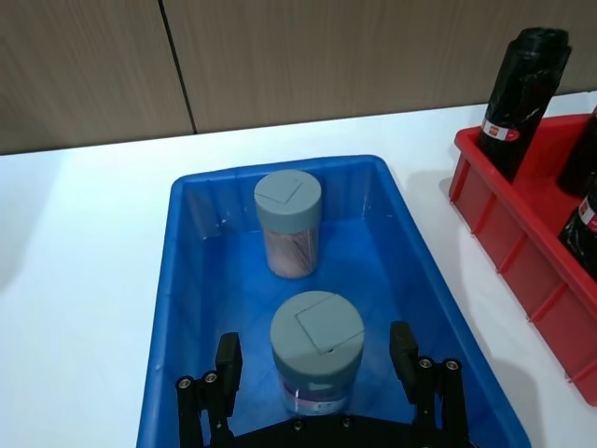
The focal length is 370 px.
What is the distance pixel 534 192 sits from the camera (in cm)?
38.1

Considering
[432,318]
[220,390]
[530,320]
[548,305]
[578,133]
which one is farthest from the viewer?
[578,133]

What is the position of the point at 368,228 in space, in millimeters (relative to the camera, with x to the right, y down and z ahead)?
(65, 9, 349)

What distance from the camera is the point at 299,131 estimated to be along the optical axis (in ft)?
1.594

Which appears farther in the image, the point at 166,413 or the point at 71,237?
the point at 71,237

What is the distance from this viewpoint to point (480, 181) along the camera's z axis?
32.6cm

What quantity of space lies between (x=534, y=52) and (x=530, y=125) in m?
0.057

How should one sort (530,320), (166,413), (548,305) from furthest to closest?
(530,320) → (548,305) → (166,413)

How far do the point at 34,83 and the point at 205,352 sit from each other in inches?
14.57

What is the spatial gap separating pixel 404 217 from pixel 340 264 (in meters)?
0.079

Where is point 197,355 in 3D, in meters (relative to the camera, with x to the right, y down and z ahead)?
(-0.072, 0.096, 0.256)

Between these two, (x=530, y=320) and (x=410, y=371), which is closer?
(x=410, y=371)

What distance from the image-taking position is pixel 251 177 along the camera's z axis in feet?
1.012

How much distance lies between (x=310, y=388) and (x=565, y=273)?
6.99 inches

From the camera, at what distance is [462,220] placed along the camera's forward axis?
1.194 feet

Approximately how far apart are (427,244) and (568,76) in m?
0.386

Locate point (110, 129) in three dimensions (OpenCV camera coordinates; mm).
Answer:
(-241, -113, 463)

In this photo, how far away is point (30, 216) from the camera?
382 millimetres

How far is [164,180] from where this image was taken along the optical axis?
0.420 meters

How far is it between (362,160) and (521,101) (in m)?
0.127

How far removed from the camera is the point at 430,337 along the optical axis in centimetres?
23.2

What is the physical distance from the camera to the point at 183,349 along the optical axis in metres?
0.225

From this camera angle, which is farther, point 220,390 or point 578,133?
point 578,133
